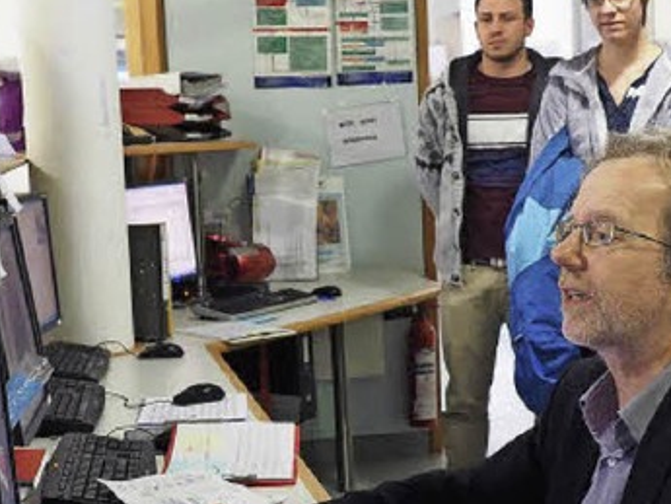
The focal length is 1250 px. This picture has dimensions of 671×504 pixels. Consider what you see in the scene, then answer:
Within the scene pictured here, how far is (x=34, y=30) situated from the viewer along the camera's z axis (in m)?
3.00

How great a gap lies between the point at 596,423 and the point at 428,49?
3.16 meters

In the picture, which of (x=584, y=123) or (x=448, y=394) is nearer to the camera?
(x=584, y=123)

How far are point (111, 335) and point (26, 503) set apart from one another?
1.18 meters

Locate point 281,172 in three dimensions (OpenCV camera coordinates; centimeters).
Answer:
(-19, -28, 433)

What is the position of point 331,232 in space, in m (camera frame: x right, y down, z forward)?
(-0.01, -0.07, 4.46)

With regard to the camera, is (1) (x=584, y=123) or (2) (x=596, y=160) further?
(1) (x=584, y=123)

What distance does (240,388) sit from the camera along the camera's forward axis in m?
2.74

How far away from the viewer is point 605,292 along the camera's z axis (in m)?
1.59

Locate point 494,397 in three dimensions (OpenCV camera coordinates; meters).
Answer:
(0.68, 0.62, 5.39)

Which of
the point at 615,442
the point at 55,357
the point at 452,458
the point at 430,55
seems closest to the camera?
the point at 615,442

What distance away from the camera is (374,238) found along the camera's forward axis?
465cm

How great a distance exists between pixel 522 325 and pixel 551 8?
4373mm

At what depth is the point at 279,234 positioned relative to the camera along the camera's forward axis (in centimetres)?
429

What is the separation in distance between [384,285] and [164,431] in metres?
1.94

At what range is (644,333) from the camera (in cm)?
157

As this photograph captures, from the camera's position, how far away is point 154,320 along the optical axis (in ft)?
10.8

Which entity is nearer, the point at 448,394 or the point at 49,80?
the point at 49,80

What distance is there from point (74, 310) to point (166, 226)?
388 mm

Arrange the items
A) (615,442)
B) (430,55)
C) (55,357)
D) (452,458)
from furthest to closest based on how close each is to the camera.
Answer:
(430,55) > (452,458) > (55,357) > (615,442)

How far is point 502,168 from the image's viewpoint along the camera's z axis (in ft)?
12.7

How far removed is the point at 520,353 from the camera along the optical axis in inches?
128

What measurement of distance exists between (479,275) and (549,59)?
2.37 ft
